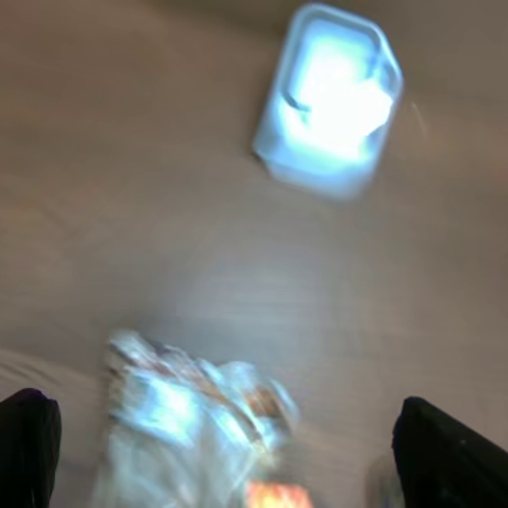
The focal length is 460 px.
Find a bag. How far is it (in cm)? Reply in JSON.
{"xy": [195, 425], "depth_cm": 34.6}
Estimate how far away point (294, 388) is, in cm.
41.2
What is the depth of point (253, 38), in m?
0.49
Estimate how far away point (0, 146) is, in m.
0.42
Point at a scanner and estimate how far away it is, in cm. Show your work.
Pixel: (330, 91)
Edge pixels: (272, 82), (391, 121)
Apparent size = sqrt((391 - 272)**2 + (121 - 82)**2) = 125 px
Physical size ~ 11.2 cm
Distance from the camera = focal length * physical size / apparent size = 460 * 11.2 / 125 = 41.2 cm
